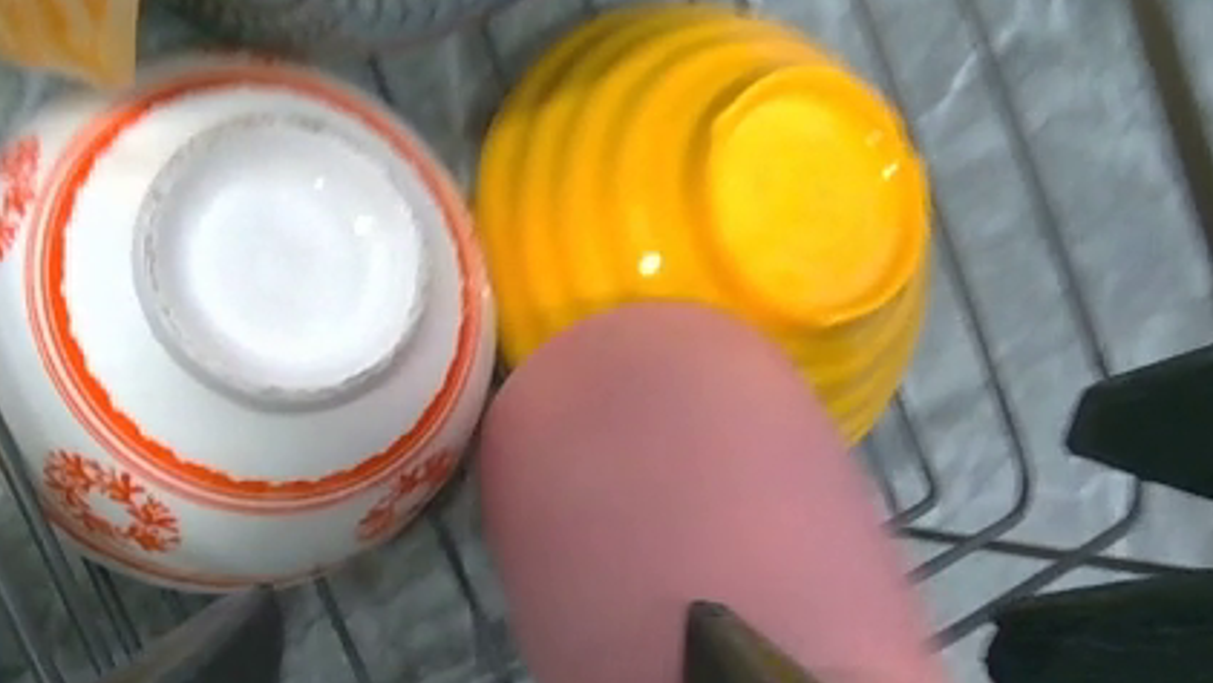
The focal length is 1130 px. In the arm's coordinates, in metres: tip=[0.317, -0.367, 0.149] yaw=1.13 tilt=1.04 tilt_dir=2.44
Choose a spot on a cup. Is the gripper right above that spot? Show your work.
Cup: at (684, 569)
Where the gripper would land: (279, 612)
Offset right in the image ~ 0.040 m
Offset up in the image ~ 0.008 m
Image right, in the arm's axes = (cos(yaw), sin(yaw)) = (cos(1.13), sin(1.13)) = (0.427, 0.904)
Image up, in the arm's axes = (-sin(yaw), cos(yaw)) = (-0.904, 0.427)
Move = offset right * image right + offset up * image up = 0.040 * (0.427, 0.904) + 0.008 * (-0.904, 0.427) = (0.010, 0.040) m
Goal = tip + move = (0.317, -0.367) + (0.010, 0.040) = (0.327, -0.327) m
Length of the move = sqrt(0.010**2 + 0.040**2) = 0.041 m
Lined up (within 0.02 m)? 0.041 >= 0.02, so no
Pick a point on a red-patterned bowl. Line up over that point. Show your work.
Red-patterned bowl: at (223, 327)
Where the gripper would land: (279, 612)
Offset right in the image ~ -0.028 m
Offset up in the image ~ 0.047 m
Image right, in the arm's axes = (cos(yaw), sin(yaw)) = (cos(1.13), sin(1.13)) = (0.427, 0.904)
Image up, in the arm's axes = (-sin(yaw), cos(yaw)) = (-0.904, 0.427)
Move = offset right * image right + offset up * image up = -0.028 * (0.427, 0.904) + 0.047 * (-0.904, 0.427) = (-0.054, -0.005) m
Goal = tip + move = (0.317, -0.367) + (-0.054, -0.005) = (0.263, -0.372) m
Length of the move = sqrt((-0.054)**2 + (-0.005)**2) = 0.054 m
Lined up to begin with (within 0.02 m)? 0.054 >= 0.02, so no
